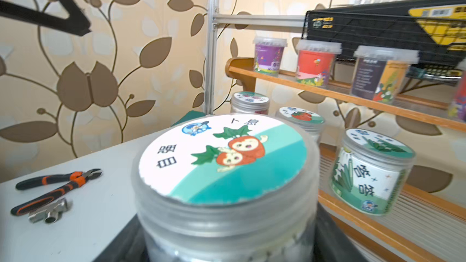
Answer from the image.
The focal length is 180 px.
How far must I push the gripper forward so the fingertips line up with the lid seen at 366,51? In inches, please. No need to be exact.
I'd say 8 in.
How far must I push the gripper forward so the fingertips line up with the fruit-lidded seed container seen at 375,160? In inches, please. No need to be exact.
I'd say 5 in.
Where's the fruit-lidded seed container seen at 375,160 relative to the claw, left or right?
The fruit-lidded seed container seen at 375,160? right.
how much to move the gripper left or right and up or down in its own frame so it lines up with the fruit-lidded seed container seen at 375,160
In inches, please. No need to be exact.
It's 7 in to the right and 3 in down.
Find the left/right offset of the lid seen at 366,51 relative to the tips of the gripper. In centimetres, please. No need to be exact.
Probably 19 cm to the right.
